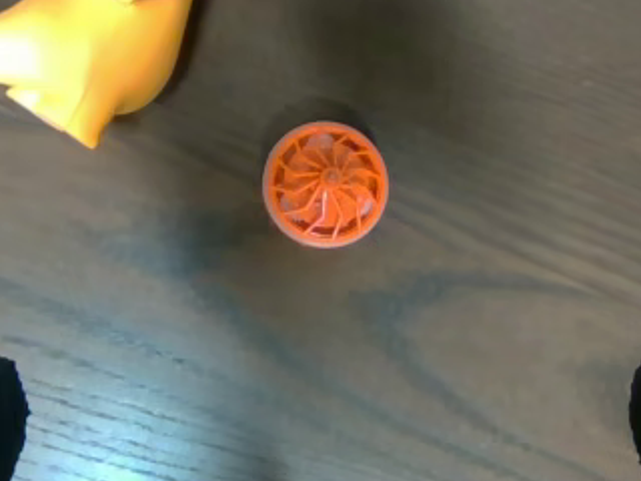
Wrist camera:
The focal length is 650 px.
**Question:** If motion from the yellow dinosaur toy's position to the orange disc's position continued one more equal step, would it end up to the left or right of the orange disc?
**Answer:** right

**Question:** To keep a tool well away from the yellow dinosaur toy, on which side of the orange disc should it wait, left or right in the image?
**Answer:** right

